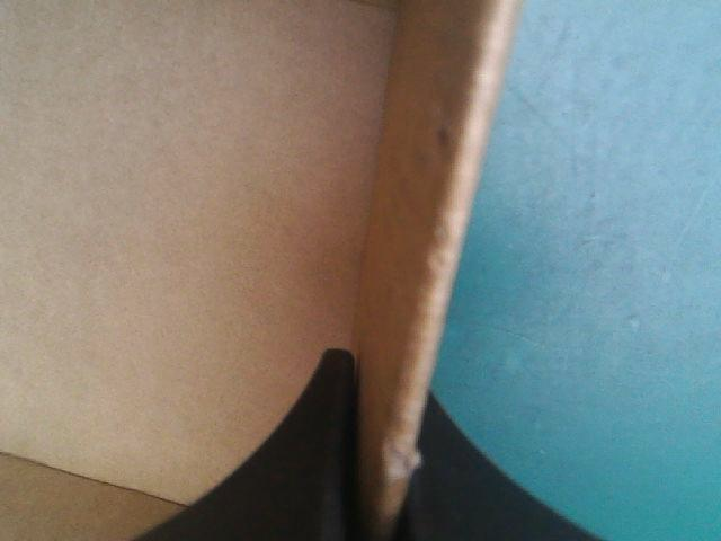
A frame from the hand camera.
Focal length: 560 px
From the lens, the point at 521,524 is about 62 mm away.
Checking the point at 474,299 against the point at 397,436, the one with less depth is the point at 397,436.
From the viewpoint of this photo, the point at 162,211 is 162 mm away.
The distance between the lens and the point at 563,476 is 178 mm.
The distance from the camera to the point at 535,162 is 156 mm.
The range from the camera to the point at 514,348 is 169 mm.
